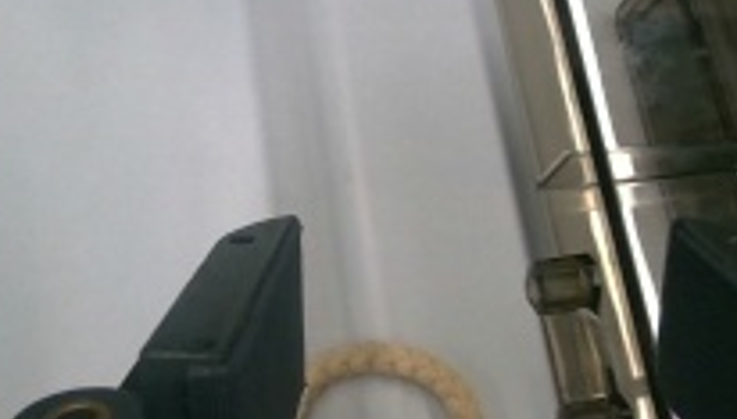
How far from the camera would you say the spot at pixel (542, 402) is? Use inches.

Roughly 8.3 in.

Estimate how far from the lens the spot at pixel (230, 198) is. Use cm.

21.4 cm.

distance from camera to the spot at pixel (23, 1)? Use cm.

Depth: 22.3 cm.

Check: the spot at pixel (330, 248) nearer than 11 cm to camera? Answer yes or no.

no

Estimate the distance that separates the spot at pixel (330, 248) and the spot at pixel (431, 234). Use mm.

About 29 mm, straight-line.

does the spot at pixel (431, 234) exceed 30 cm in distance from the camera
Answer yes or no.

no

